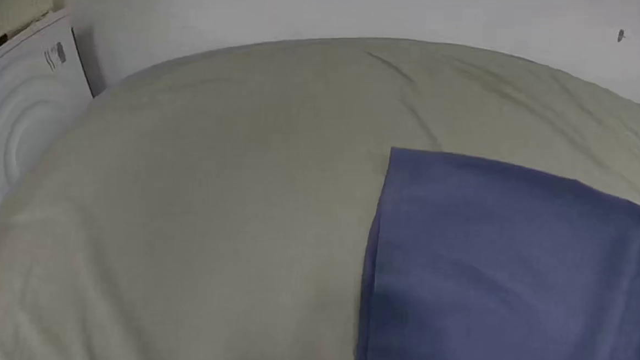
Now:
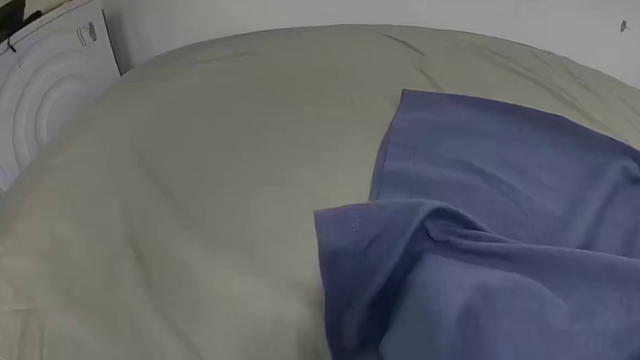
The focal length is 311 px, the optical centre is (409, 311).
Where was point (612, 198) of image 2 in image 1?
[631, 288]
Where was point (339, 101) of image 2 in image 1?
[315, 161]
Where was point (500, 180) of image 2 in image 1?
[513, 287]
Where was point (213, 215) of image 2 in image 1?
[178, 351]
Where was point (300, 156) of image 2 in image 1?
[272, 258]
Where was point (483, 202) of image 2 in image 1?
[494, 328]
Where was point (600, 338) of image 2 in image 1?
out of view
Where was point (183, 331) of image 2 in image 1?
out of view
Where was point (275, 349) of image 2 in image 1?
out of view
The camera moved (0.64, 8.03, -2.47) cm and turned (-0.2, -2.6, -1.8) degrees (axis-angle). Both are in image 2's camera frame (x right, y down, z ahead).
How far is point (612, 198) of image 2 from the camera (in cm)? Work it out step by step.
In image 1: (631, 288)
Lens distortion: too large to triangulate
Estimated depth ≈ 21.0 cm
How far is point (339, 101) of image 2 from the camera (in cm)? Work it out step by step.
In image 1: (315, 161)
Lens distortion: too large to triangulate
Estimated depth ≈ 25.6 cm
